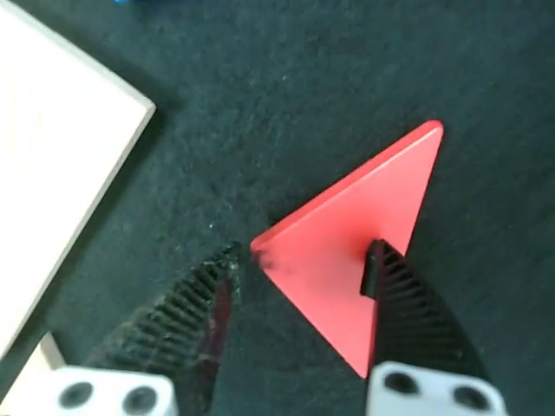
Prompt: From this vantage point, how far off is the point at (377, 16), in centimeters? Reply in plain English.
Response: From the viewpoint of this photo, the point at (377, 16) is 10.5 centimeters away.

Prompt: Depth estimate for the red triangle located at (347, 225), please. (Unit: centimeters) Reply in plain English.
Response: Relative to the camera, the red triangle located at (347, 225) sits at a depth of 12.8 centimeters.

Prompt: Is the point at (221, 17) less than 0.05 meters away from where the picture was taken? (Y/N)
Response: N

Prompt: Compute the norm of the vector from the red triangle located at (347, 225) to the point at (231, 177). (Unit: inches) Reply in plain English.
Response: Straight-line distance, the red triangle located at (347, 225) to the point at (231, 177): 1.6 inches.

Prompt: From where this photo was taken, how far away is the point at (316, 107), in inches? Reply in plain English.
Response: The point at (316, 107) sits 4.5 inches from the camera.

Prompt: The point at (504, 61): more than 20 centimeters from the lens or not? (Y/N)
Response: N

